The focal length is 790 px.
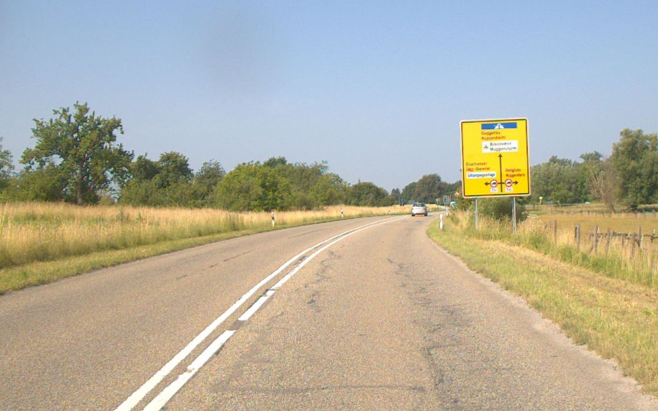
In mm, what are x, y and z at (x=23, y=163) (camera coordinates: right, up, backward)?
(-26071, 3434, -69019)

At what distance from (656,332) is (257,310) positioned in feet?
17.3

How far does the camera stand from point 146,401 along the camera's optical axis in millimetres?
6142

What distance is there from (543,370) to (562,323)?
252 cm

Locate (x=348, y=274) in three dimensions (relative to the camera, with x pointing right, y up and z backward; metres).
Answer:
(0.40, -1.39, -16.78)

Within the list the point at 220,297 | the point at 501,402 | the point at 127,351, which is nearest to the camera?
the point at 501,402

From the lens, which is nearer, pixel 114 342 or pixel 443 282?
pixel 114 342

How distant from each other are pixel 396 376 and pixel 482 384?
77 cm

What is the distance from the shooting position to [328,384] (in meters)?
6.69

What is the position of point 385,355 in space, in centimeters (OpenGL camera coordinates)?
(56, -143, -789)

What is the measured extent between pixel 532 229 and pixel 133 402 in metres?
27.5

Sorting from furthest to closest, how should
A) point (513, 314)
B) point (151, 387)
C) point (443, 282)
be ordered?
point (443, 282) > point (513, 314) > point (151, 387)

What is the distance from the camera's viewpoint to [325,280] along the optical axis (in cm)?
1550

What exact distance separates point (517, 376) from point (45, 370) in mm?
4245

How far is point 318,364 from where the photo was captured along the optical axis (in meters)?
7.48

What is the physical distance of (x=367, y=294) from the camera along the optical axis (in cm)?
1290

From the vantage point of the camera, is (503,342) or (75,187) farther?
(75,187)

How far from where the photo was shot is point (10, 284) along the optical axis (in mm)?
14086

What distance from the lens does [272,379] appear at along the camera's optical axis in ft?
22.7

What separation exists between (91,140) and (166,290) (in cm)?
5598

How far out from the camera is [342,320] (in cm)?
1028

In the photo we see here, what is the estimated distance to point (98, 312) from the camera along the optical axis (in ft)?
36.8

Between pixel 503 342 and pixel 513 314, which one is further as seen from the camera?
pixel 513 314
